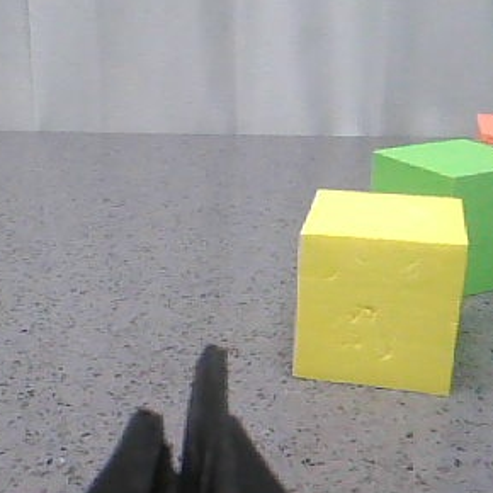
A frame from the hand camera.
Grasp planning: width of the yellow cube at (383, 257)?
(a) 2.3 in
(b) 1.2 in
a
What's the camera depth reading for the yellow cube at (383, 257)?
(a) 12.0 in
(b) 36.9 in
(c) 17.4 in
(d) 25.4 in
a
